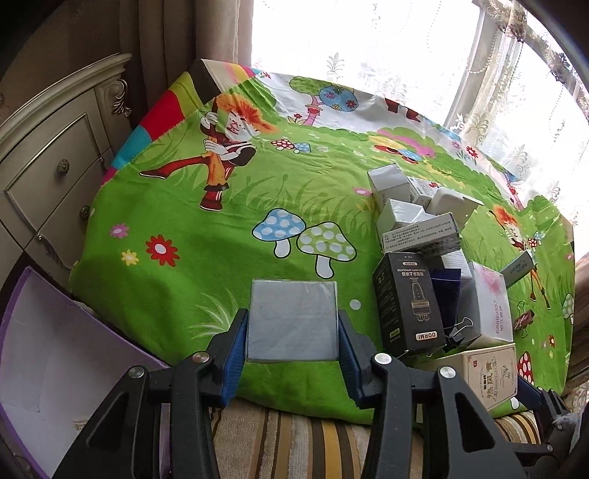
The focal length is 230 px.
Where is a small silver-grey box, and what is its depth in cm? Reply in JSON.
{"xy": [293, 316], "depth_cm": 10.4}
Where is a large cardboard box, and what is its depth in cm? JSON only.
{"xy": [483, 301], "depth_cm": 15.9}
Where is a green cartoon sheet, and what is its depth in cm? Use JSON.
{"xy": [240, 180], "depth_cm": 26.8}
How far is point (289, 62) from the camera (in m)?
0.437
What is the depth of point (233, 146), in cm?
31.5
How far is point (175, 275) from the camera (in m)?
0.175
